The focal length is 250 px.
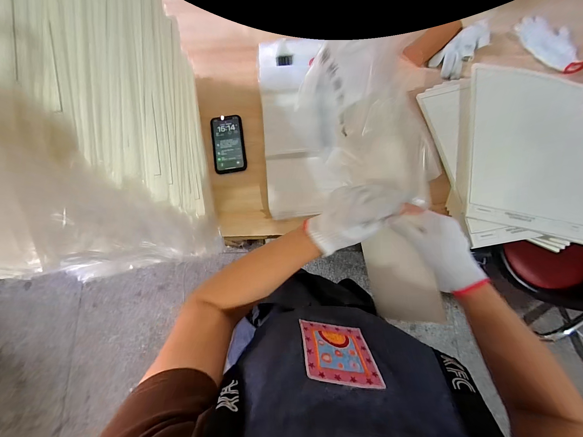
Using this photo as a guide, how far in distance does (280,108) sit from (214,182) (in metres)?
0.248

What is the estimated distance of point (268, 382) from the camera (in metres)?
0.218

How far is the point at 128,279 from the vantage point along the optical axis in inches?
52.61

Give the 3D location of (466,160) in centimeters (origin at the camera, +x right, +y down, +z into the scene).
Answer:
(36.9, -12.3, 52.1)

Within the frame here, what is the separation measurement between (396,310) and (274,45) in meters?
0.685

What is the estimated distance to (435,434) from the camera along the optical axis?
21.1 centimetres

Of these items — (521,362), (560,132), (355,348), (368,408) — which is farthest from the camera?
(560,132)

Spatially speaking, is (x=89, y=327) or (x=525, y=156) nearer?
(x=525, y=156)

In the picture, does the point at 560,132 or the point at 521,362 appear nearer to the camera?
the point at 521,362

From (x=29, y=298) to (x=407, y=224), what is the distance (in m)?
1.896

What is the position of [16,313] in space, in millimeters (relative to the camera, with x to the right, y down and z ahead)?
(-1463, 505, 1315)

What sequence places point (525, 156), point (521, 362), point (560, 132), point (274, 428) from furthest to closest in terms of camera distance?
1. point (525, 156)
2. point (560, 132)
3. point (521, 362)
4. point (274, 428)

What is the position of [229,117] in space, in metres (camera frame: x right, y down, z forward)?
(-0.154, -0.251, 0.616)

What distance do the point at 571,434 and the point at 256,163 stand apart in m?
0.651

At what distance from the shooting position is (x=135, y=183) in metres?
0.259

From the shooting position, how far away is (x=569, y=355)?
1328 millimetres

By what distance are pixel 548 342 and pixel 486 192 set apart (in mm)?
1357

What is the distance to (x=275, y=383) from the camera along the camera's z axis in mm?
219

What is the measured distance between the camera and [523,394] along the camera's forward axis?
323 mm

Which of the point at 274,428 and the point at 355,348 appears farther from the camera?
the point at 355,348

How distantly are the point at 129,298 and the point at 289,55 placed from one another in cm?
139.7

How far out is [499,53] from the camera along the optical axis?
64.8 cm

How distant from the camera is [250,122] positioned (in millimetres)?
646
